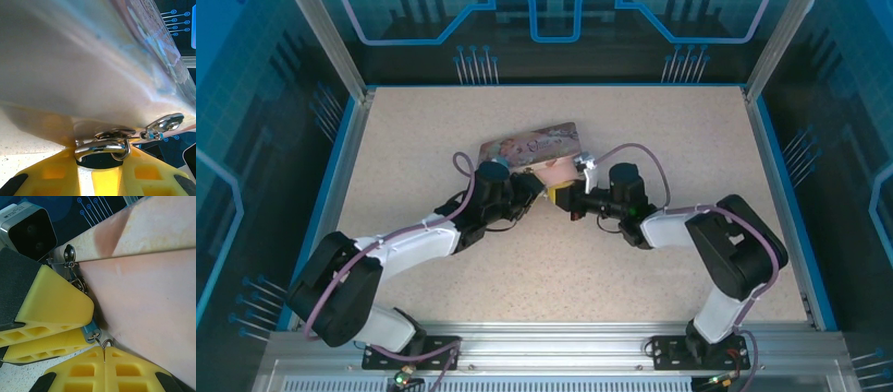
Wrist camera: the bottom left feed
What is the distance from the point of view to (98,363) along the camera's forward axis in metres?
0.07

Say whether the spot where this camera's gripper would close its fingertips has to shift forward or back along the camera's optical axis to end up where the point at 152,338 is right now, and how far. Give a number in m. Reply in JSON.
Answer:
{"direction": "back", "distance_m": 0.029}

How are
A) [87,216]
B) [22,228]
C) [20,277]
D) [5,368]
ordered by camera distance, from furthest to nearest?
[87,216] > [5,368] > [22,228] > [20,277]

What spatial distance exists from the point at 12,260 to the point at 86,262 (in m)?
0.04

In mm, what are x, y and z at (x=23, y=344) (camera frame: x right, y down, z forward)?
(-48, 33, 104)

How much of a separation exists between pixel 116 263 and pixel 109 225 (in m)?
0.01

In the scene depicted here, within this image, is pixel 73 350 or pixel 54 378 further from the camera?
pixel 73 350

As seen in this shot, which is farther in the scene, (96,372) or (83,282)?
(83,282)

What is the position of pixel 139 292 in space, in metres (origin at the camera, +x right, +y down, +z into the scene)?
(0.016, -0.001, 0.062)

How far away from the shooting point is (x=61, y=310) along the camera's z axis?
0.08 meters

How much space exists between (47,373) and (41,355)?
0.06m

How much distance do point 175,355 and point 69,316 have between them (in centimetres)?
5.2

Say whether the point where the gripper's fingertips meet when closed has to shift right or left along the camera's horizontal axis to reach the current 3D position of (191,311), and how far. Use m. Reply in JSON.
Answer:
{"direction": "right", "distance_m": 0.023}

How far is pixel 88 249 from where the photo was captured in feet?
0.26

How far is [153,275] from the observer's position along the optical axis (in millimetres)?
52

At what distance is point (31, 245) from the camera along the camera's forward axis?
14.6 cm

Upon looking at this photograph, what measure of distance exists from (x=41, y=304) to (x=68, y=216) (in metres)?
0.63

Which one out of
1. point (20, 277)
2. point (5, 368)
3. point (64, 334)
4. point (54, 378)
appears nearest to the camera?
point (54, 378)

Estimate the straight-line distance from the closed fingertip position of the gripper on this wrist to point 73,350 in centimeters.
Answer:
2.9

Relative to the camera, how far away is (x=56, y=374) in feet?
0.21

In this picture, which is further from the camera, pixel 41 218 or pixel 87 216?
pixel 87 216

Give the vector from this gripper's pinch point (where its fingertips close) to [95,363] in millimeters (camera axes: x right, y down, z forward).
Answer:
(-5, -4, -22)

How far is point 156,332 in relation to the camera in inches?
2.38

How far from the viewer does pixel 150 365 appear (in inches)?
2.67

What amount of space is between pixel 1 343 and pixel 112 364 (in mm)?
59

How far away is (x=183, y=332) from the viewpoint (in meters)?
0.05

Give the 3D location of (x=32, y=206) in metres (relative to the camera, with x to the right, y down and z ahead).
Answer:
(-0.055, -0.074, 0.136)
